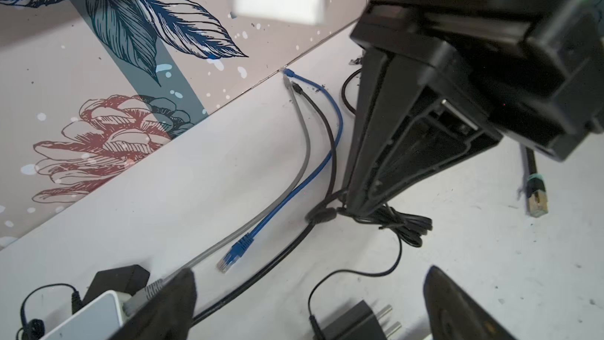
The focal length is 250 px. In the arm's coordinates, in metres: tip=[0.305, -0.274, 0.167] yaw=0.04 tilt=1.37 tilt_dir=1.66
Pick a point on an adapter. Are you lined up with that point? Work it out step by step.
Adapter: at (354, 337)
Going straight down, the gripper lands: below the image
Error right in the image ≈ 0.007 m
Error up in the image ≈ 0.014 m
Image right, in the arm's axes = (cos(yaw), sin(yaw)) = (cos(0.04), sin(0.04)) = (0.999, 0.040)
Image up, in the arm's axes = (-sin(yaw), cos(yaw)) = (-0.040, 0.999)
Move = error right × image right + error up × image up = 0.007 × (0.999, 0.040) + 0.014 × (-0.040, 0.999) = (0.006, 0.014) m
New position = tip + move = (0.305, -0.274) + (0.006, 0.014) = (0.311, -0.260) m
Length of the move = √(0.006² + 0.014²) = 0.015 m
Lined up (within 0.02 m)? 0.015 < 0.02, so yes
